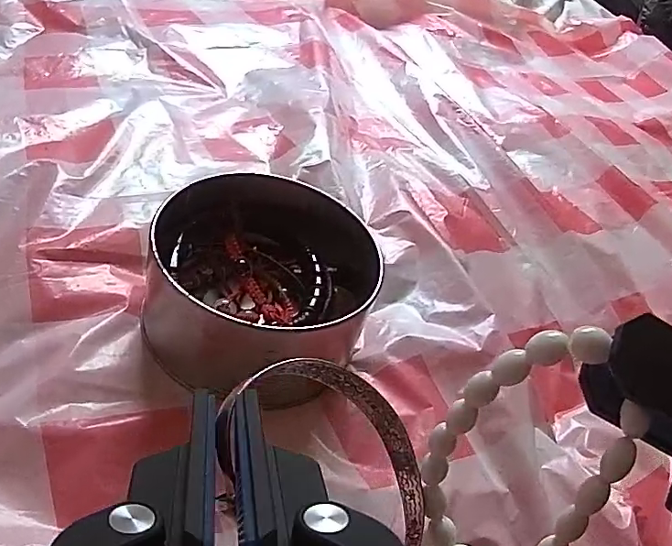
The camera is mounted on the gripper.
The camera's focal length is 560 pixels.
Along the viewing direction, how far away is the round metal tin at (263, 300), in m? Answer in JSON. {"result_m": 0.243}
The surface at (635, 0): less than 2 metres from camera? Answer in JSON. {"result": true}
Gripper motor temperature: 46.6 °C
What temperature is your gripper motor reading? My gripper motor is reading 46.6 °C.
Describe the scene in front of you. A round metal tin holding red beads and other small trinkets sits on a shiny red and white checked plastic tablecloth. In front of it, my black gripper is at a thin curved metallic band with a dark pattern. To the right, a string of pale beads hangs from a black object at the edge of the view.
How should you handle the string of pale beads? Gently, without tugging or snagging it.
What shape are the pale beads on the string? They are rounded, mostly oval beads.
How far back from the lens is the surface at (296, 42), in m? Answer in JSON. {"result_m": 0.485}
